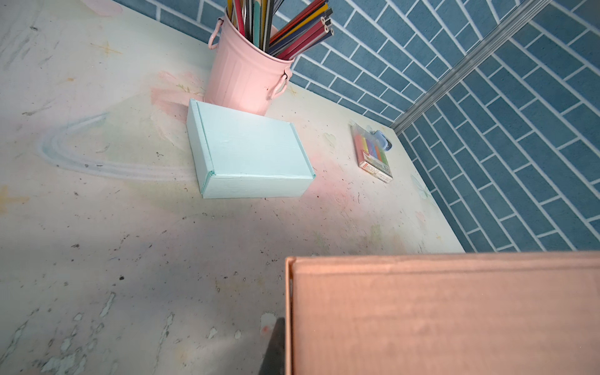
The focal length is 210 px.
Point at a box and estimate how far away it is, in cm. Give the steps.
Pixel: (251, 159)
Endpoints: (250, 113), (251, 197)
Apparent size = √((251 - 250)² + (197 - 113)²) = 84 px
Real size ≈ 11.1 cm
Depth = focal length · real size / apparent size = 210 · 11.1 / 84 = 27.8 cm
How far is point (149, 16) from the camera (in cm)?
37.9
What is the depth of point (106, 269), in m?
0.173
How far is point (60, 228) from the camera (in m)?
0.170
